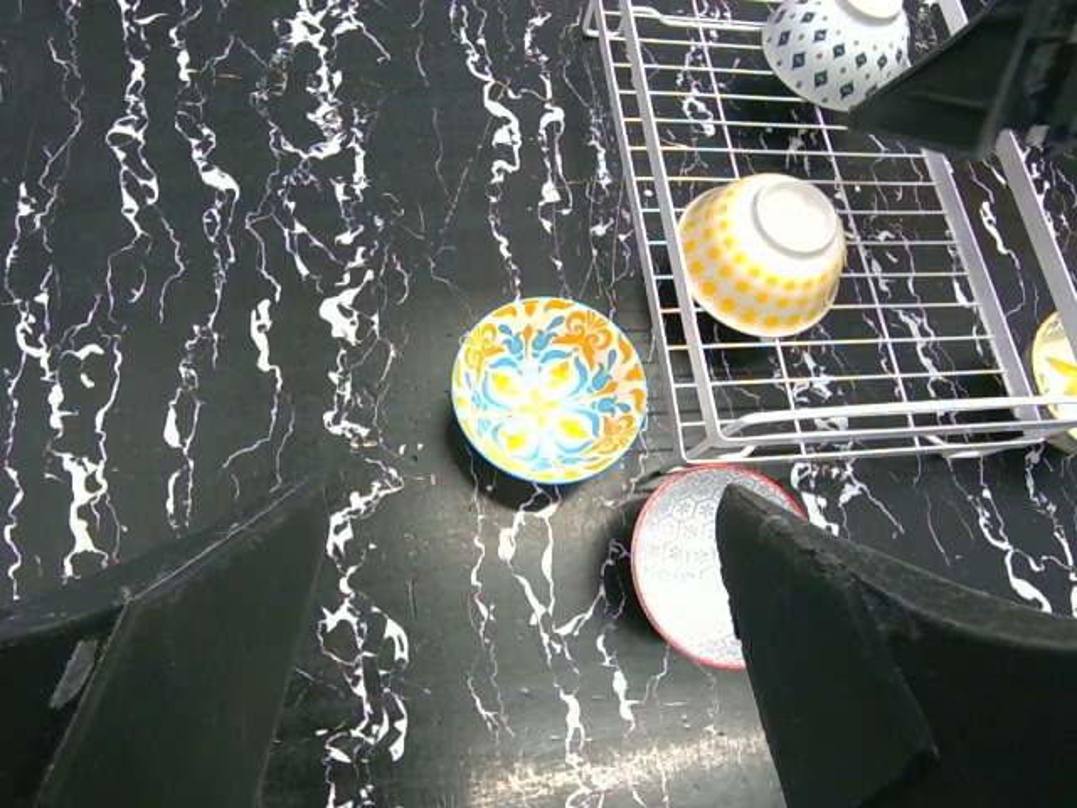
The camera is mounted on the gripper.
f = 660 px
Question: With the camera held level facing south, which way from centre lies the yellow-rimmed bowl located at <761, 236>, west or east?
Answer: west

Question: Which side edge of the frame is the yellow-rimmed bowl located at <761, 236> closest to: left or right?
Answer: right

